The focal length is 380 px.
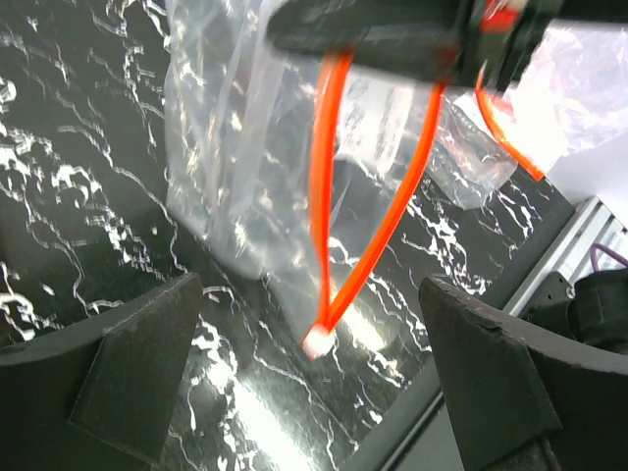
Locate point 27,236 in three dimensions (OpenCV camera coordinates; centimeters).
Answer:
(-25.8, -0.2, 34.0)

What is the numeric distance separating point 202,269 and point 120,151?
0.508 ft

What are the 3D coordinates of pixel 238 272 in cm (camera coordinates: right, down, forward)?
(-7.8, 3.4, 39.3)

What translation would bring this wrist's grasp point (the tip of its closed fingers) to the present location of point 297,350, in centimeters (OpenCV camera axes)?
(-1.6, 9.2, 23.3)

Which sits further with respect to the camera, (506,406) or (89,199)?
(89,199)

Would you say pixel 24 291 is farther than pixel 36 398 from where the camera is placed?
Yes

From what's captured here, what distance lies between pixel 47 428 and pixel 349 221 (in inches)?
16.17

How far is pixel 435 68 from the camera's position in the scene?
13.6 cm

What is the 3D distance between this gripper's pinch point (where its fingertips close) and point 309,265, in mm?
273

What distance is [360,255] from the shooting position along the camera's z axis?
0.45 metres

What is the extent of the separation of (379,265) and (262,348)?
168 millimetres

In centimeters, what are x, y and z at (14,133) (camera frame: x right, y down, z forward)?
(-29.5, -10.3, 37.1)

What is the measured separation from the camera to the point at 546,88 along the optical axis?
0.57m

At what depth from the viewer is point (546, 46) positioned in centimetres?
55.5

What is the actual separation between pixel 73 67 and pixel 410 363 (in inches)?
19.51

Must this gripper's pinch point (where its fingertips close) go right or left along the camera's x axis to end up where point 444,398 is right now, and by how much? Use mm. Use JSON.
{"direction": "right", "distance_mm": 40}

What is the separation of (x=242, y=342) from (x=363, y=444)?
0.504ft

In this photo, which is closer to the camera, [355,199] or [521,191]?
[355,199]

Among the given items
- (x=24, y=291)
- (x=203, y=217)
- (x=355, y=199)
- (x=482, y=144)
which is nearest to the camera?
(x=24, y=291)

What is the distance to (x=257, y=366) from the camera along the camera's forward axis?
0.36 meters

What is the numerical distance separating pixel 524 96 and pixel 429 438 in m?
0.51

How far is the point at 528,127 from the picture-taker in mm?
587

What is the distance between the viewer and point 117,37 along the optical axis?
453mm

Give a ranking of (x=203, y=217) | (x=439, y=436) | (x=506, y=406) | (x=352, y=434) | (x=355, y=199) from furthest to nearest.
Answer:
(x=355, y=199)
(x=203, y=217)
(x=352, y=434)
(x=439, y=436)
(x=506, y=406)

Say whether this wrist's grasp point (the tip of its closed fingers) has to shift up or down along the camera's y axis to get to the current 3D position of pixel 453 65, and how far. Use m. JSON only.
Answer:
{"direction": "up", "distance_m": 0.079}

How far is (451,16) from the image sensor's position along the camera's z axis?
122 millimetres

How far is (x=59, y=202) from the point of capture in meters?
0.36
